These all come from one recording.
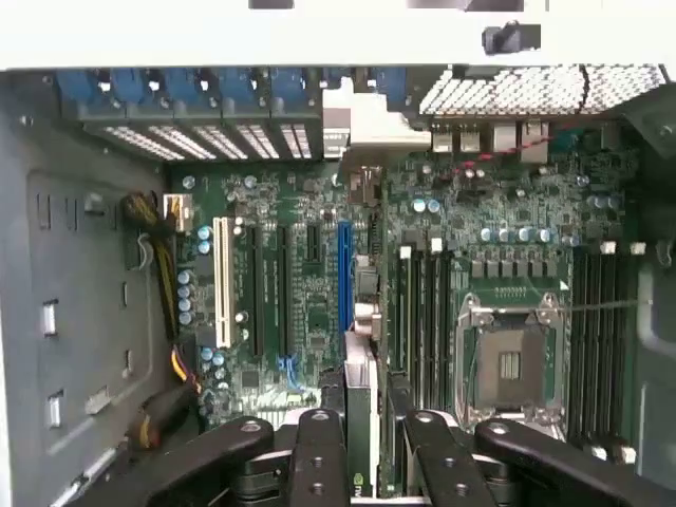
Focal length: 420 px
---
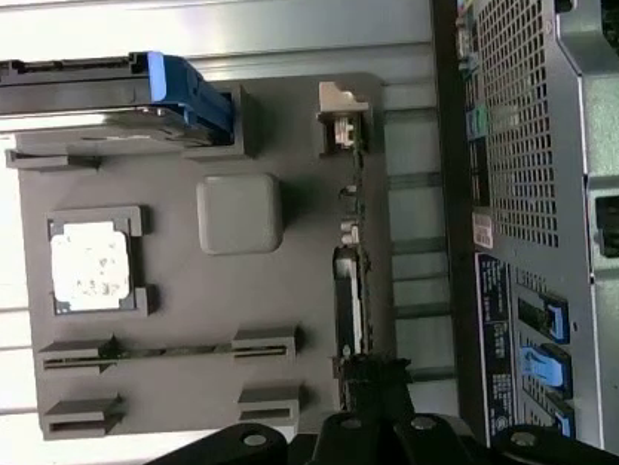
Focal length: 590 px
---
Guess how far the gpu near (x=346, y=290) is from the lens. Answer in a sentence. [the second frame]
The camera sees the gpu near (x=346, y=290) at a depth of 27.6 centimeters.
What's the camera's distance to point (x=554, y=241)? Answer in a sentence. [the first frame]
The camera's distance to point (x=554, y=241) comes out to 28.8 centimeters.
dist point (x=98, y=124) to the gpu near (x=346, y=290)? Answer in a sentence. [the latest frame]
The 3D distance between point (x=98, y=124) and the gpu near (x=346, y=290) comes to 13.1 centimeters.
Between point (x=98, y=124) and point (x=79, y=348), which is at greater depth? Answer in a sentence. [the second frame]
Between point (x=98, y=124) and point (x=79, y=348), the greater distance from the camera belongs to point (x=79, y=348).
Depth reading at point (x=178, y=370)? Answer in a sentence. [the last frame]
Judging by eye, point (x=178, y=370) is 35.8 centimeters from the camera.
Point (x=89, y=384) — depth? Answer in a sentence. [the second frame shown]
Looking through the camera, point (x=89, y=384) is about 36.2 centimeters away.
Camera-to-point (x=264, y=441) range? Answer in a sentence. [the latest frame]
The z-distance from the camera to point (x=264, y=441) is 10.2 centimeters.
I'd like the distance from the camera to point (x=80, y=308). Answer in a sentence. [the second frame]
The camera sees point (x=80, y=308) at a depth of 34.5 centimeters.
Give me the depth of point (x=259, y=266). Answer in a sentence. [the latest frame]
Point (x=259, y=266) is at a depth of 35.3 centimeters.
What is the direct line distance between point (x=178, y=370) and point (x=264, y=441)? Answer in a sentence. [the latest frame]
As the crow flies, point (x=178, y=370) to point (x=264, y=441) is 26.9 centimeters.
